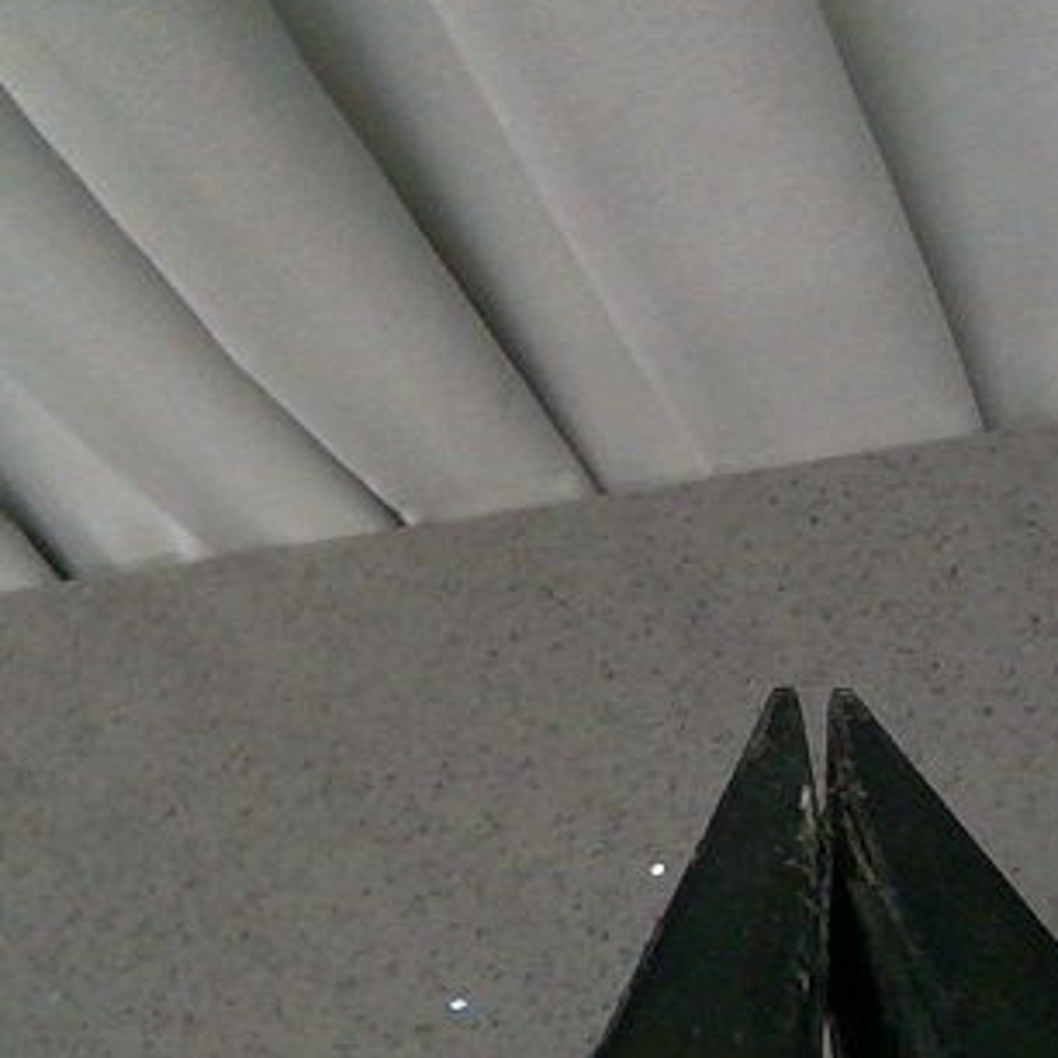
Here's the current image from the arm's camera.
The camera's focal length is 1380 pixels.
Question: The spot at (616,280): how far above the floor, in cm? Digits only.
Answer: 9.8

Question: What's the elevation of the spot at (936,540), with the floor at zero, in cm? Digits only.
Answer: 0.0

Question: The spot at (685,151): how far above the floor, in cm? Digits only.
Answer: 13.6

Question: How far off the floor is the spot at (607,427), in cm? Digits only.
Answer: 2.2

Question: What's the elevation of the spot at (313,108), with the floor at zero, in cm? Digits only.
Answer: 17.3

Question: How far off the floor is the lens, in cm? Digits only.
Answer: 33.0

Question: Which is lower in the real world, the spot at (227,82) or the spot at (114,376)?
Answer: spot at (114,376)

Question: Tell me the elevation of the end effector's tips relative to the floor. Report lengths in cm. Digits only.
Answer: 24.8

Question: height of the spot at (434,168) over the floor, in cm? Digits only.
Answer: 13.6

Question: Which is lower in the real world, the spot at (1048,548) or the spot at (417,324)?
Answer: spot at (1048,548)

